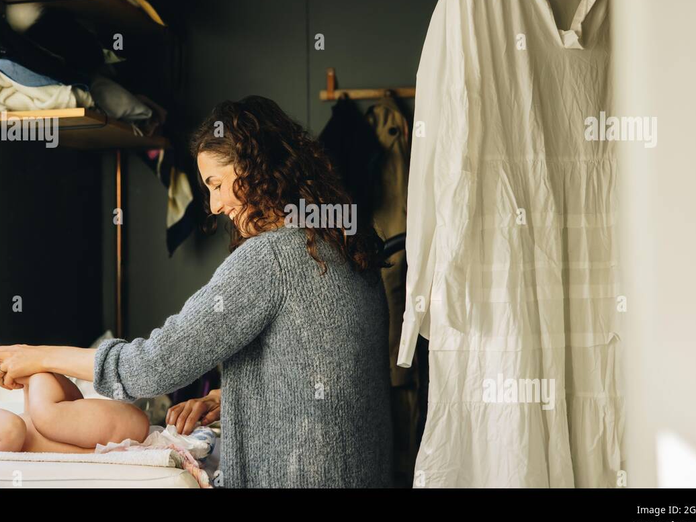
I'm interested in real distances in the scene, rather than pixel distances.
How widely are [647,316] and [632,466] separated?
0.84 ft

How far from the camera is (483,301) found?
48.4 inches

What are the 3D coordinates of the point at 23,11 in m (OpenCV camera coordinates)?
(-0.96, -0.74, 1.88)

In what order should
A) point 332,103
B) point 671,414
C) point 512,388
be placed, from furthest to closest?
1. point 332,103
2. point 512,388
3. point 671,414

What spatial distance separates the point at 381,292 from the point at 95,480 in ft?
2.18

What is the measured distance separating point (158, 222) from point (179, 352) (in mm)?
1399

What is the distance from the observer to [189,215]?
7.55 feet

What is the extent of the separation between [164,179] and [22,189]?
18.5 inches

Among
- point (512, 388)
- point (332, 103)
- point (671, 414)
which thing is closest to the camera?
point (671, 414)

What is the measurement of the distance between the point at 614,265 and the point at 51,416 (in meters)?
1.20

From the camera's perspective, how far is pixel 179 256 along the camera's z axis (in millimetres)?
2471

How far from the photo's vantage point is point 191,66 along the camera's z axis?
2429 mm

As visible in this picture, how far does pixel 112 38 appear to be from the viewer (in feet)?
7.29

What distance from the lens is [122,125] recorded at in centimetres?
207

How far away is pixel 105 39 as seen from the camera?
221 centimetres

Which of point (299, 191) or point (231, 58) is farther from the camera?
point (231, 58)

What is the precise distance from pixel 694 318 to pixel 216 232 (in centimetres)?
179

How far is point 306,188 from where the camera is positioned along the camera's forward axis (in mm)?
1331

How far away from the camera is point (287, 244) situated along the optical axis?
3.93ft

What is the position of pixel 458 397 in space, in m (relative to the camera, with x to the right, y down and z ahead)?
(0.20, 0.25, 1.23)

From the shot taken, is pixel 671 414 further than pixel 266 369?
No

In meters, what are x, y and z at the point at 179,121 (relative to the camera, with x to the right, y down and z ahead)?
(-0.63, -0.52, 2.42)

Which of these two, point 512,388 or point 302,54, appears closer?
point 512,388
